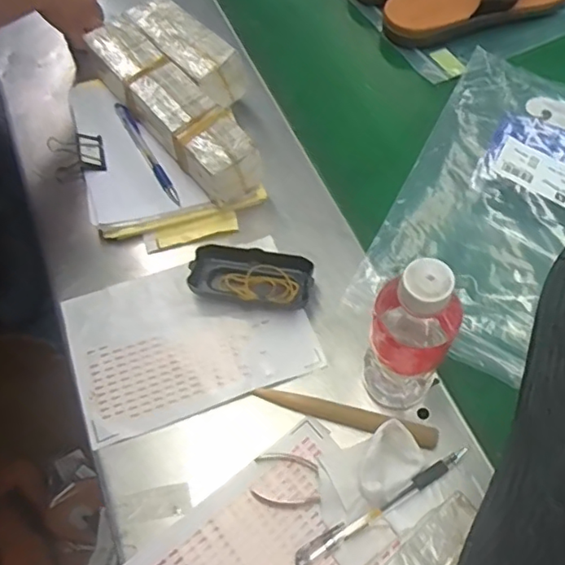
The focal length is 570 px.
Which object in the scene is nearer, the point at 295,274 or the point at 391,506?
the point at 391,506

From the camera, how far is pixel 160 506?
0.442 meters

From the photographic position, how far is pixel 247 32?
768mm

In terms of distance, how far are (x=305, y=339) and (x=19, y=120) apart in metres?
0.446

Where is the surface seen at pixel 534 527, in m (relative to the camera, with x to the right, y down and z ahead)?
(0.121, 0.117, 0.267)

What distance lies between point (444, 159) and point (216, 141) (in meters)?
0.239

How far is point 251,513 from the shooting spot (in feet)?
1.434

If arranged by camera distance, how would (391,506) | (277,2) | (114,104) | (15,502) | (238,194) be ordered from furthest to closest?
1. (15,502)
2. (277,2)
3. (114,104)
4. (238,194)
5. (391,506)

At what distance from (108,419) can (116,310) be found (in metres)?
0.101

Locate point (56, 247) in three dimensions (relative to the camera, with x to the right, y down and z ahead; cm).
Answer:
(-23.5, -3.6, 59.4)

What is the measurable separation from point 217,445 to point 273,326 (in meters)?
0.116

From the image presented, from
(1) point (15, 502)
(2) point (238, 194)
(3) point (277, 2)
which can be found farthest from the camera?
(1) point (15, 502)

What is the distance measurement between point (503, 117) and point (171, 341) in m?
0.434

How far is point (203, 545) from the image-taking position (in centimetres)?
42.8

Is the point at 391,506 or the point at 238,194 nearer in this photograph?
the point at 391,506

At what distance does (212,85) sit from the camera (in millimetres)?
600

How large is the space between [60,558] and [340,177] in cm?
80.0

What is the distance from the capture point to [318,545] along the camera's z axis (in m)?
0.420

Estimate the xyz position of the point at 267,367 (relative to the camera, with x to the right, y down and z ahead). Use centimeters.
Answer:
(-1.3, 7.5, 49.4)

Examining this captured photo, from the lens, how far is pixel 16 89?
688 millimetres

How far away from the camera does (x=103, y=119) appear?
64.3 centimetres

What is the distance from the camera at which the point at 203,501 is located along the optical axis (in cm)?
44.5

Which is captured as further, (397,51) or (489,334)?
(397,51)
